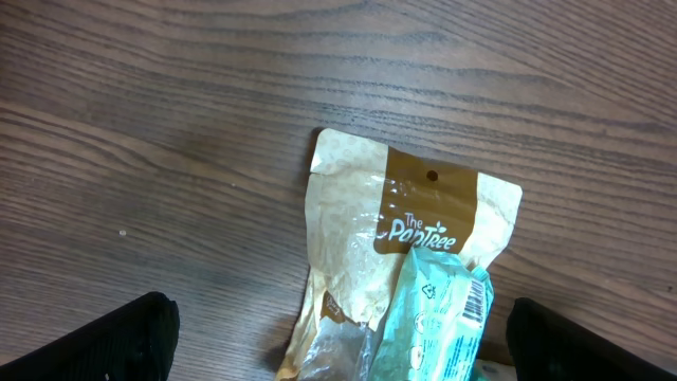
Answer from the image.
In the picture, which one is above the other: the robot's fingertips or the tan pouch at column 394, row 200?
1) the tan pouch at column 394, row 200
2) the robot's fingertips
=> 1)
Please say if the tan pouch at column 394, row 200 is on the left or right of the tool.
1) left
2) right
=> 2)
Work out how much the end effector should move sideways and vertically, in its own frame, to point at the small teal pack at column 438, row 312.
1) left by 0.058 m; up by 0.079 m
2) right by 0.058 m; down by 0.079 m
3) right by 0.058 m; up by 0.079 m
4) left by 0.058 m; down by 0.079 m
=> 2)
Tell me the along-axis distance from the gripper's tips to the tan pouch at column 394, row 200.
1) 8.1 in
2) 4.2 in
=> 2)
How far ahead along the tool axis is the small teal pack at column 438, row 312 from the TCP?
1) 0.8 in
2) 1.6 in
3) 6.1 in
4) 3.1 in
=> 4)
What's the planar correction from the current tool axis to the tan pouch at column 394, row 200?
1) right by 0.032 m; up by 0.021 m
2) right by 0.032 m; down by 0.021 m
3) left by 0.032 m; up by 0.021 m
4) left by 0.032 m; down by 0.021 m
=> 2)
